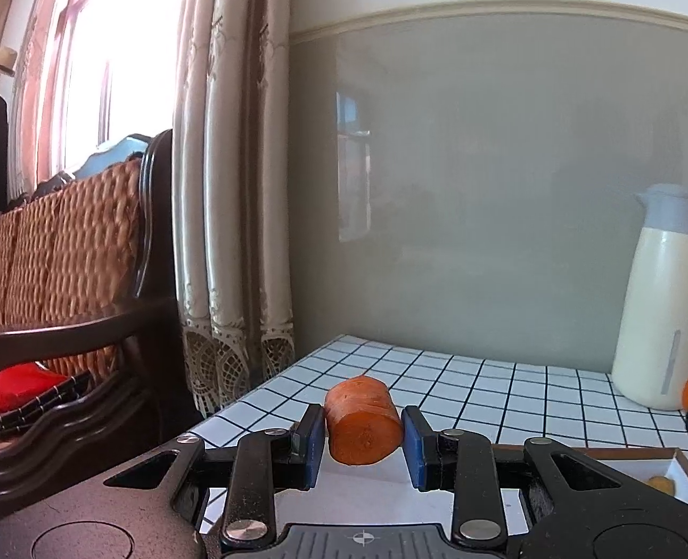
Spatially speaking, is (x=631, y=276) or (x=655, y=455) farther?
(x=631, y=276)

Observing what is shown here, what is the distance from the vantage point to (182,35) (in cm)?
61.2

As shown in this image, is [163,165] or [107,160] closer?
[163,165]

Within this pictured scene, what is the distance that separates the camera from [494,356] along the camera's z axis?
0.579 m

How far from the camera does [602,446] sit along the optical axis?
320 millimetres

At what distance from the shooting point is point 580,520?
5.2cm

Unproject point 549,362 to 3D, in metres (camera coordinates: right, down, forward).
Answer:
(0.312, 0.120, 0.538)

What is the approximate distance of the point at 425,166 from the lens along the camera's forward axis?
0.596m

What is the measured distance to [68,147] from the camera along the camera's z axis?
1386 mm

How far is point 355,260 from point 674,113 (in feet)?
1.909

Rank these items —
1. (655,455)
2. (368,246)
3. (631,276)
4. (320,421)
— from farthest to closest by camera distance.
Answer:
(368,246)
(631,276)
(655,455)
(320,421)

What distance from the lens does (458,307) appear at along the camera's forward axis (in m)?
0.600

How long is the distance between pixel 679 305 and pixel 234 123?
679 mm

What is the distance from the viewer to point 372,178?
0.639 m

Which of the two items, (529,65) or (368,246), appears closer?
(529,65)

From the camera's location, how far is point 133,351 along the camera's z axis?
2.207 ft

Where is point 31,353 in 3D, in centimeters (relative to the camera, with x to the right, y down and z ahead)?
(-45.5, 9.2, 43.9)

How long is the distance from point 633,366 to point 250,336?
588 millimetres

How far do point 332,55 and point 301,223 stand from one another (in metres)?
0.318

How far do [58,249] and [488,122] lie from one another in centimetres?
107.3

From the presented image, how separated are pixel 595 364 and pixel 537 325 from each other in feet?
0.370

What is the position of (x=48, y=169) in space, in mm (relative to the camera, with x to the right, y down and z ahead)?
(-1387, -558, 1446)

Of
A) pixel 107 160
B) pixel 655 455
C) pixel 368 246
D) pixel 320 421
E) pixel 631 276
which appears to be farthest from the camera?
pixel 107 160
